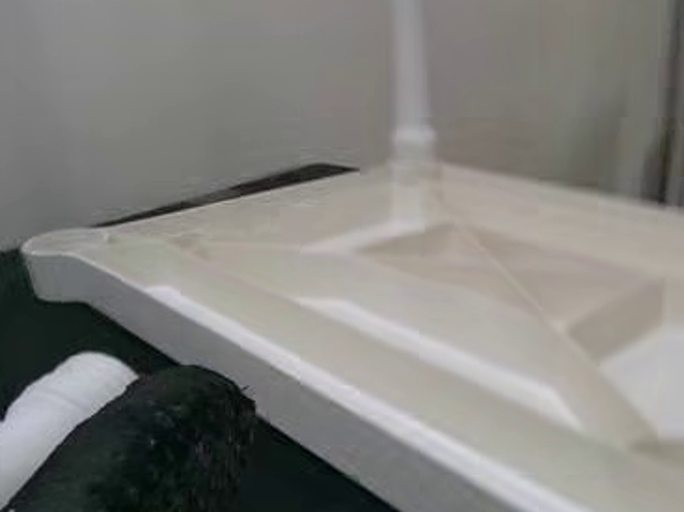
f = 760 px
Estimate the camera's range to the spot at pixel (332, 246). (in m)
about 0.596 metres
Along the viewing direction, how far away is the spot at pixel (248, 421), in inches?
about 3.9 inches
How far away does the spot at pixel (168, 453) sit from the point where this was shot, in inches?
about 3.0 inches
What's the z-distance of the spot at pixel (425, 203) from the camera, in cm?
about 66.1 centimetres
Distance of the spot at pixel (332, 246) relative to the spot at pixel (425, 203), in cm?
about 11.0 centimetres
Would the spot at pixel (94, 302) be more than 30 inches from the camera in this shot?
no
